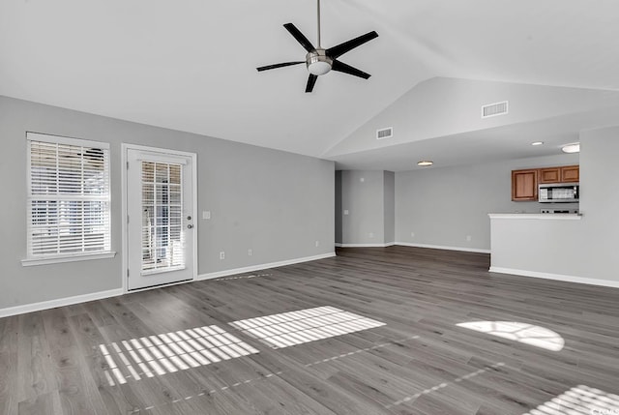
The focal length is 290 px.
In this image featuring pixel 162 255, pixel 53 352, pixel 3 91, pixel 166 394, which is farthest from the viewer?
pixel 162 255

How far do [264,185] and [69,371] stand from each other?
4275mm

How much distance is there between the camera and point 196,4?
2857 mm

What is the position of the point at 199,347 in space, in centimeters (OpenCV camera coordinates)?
(-99, 126, 261)

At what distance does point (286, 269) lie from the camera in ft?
19.6

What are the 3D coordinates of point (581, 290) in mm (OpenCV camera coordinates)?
(3982, 1217, 4250)

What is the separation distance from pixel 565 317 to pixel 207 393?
3.73 meters

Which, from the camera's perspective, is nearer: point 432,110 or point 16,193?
point 16,193

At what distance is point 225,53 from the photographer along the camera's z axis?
3.54m

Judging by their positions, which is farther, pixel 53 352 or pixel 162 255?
pixel 162 255

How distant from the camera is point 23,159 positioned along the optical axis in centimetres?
355

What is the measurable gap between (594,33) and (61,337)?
554 centimetres

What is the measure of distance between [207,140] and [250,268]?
256cm

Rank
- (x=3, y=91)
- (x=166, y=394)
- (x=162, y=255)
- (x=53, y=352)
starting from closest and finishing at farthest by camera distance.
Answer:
1. (x=166, y=394)
2. (x=53, y=352)
3. (x=3, y=91)
4. (x=162, y=255)

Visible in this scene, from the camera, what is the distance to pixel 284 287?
15.0 ft

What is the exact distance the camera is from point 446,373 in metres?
2.14

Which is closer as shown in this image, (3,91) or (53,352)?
(53,352)

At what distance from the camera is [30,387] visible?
2.04 meters

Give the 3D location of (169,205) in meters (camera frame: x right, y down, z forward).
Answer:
(-2.28, -0.03, 4.74)

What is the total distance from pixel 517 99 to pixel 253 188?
4577 millimetres

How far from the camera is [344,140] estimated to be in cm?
639

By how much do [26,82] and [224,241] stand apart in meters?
3.38

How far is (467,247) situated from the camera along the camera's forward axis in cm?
842
